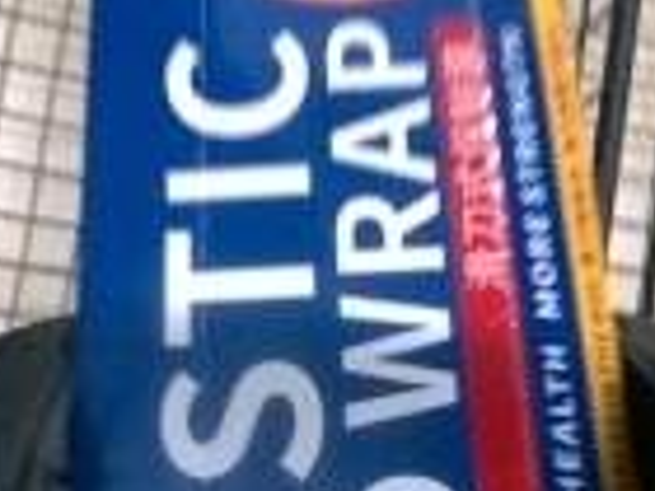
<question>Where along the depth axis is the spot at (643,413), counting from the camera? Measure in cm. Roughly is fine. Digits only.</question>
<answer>9</answer>
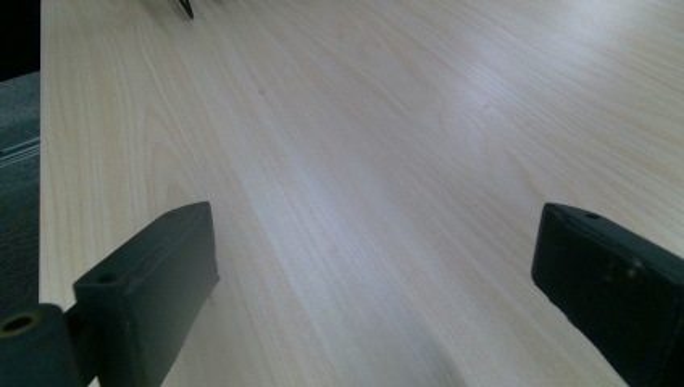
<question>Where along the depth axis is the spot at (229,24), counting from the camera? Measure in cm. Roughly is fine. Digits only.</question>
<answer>33</answer>
